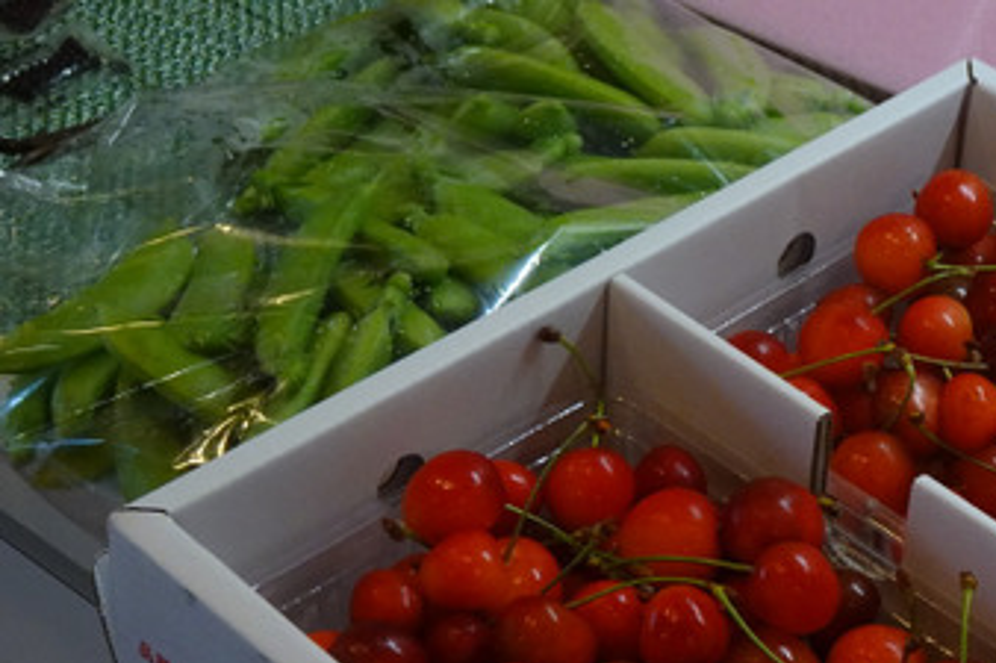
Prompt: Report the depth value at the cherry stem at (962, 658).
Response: Around 0.719 meters.

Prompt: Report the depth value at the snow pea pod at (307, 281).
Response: Around 0.859 meters.

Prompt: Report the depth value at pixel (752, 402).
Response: Around 0.777 meters.

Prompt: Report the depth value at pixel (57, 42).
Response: Around 0.946 meters.

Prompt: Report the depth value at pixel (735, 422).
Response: Around 0.787 meters.

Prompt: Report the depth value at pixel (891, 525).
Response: Around 0.774 meters.

